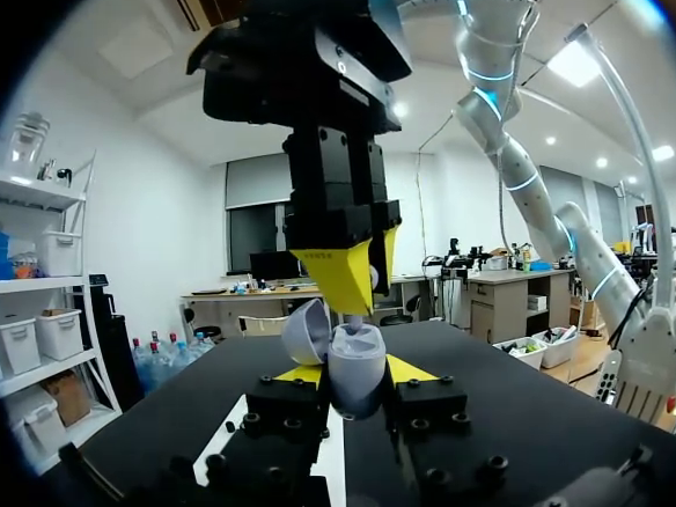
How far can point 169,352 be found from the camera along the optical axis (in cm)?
137.9

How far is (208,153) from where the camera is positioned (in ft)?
8.60

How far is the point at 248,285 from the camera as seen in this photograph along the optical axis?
247.0 centimetres

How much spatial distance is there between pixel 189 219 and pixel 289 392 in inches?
124.80

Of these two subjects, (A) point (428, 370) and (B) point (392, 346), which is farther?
(B) point (392, 346)

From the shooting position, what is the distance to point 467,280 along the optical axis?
1.84 meters

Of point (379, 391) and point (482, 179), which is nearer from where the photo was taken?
point (379, 391)

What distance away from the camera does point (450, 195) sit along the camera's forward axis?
286.6cm

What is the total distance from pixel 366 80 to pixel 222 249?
3.36m

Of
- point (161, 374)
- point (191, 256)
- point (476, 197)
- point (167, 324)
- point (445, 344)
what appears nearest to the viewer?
point (445, 344)

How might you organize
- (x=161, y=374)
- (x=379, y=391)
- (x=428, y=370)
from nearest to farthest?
(x=379, y=391), (x=428, y=370), (x=161, y=374)

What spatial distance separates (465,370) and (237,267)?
10.495 ft

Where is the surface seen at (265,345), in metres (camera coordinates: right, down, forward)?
(-0.196, 0.242, 0.598)

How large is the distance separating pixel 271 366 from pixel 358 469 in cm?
32.9

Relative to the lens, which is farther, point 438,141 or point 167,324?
point 438,141

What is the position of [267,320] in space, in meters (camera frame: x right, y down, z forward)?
(-0.449, 0.417, 1.466)

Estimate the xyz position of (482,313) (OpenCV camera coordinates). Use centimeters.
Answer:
(111.8, 45.8, 162.1)

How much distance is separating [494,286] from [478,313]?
1.043 ft

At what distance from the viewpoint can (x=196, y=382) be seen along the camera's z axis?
0.36 m

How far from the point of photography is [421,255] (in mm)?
2948

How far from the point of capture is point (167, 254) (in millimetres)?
2160

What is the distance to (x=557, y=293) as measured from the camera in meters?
1.45

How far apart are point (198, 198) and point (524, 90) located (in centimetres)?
395.6
